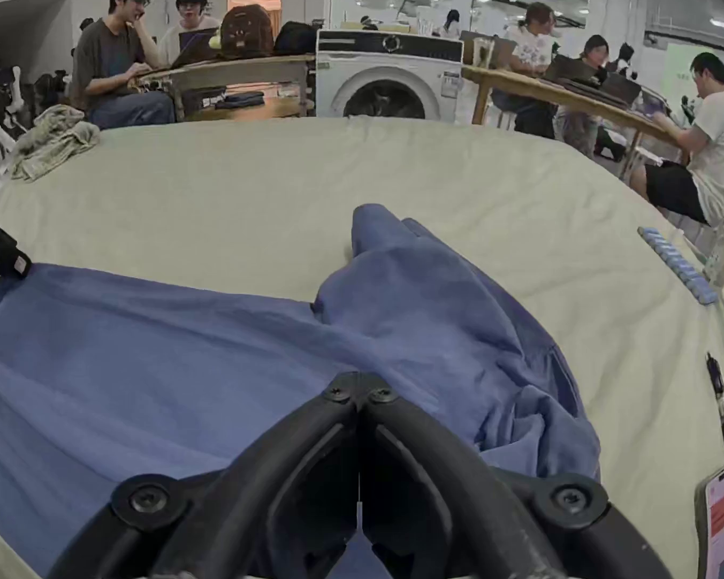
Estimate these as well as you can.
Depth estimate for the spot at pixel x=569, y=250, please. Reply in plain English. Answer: Close to 33.6 centimeters.
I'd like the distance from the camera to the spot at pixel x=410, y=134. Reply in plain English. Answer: Maybe 63.7 centimeters.
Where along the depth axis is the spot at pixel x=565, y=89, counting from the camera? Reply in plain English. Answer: Close to 94.1 centimeters.
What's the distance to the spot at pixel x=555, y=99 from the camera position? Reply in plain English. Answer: About 93.1 centimeters from the camera.
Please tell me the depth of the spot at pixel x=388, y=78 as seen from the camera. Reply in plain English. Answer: 98.5 centimeters, roughly.
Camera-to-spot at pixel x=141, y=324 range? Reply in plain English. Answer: 22.2 centimeters or so.
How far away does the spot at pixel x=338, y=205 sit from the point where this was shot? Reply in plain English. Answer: About 37.7 centimeters from the camera.
